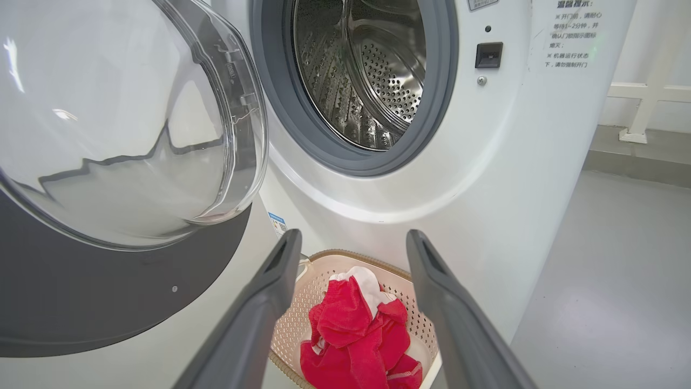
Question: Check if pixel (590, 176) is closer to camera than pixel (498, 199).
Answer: No

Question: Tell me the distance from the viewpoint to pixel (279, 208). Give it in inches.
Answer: 26.0 in

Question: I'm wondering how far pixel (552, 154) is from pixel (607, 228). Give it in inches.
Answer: 26.0 in

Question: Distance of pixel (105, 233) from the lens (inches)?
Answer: 9.9 in

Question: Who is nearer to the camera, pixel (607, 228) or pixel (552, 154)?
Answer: Pixel (552, 154)

